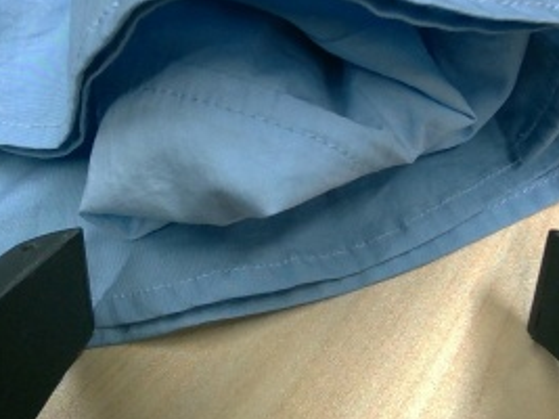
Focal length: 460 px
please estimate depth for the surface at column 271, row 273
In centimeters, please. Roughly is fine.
10 cm, roughly.
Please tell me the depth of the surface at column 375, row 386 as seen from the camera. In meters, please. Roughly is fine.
Close to 0.09 m.
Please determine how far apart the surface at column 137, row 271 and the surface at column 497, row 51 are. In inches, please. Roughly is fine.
About 3 in, straight-line.
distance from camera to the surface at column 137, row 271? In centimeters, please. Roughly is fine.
It's roughly 10 cm from the lens.
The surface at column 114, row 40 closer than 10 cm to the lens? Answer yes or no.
Yes.
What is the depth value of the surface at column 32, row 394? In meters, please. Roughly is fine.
It's 0.06 m away.
